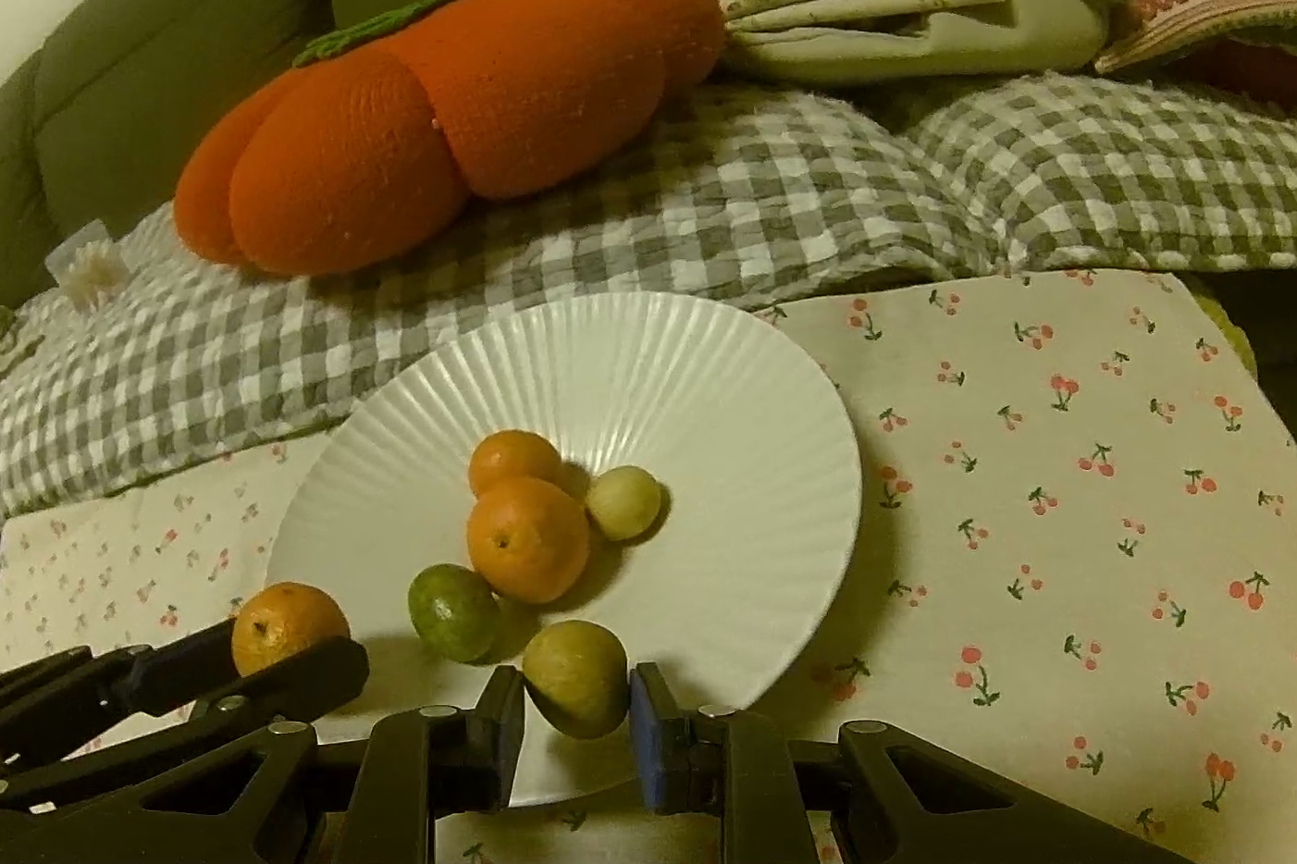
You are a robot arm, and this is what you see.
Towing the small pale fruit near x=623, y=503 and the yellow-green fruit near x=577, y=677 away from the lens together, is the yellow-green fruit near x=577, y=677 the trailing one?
yes
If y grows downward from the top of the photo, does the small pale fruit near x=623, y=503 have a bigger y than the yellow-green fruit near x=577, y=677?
no
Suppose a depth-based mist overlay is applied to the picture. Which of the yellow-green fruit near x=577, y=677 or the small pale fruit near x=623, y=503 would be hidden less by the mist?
the yellow-green fruit
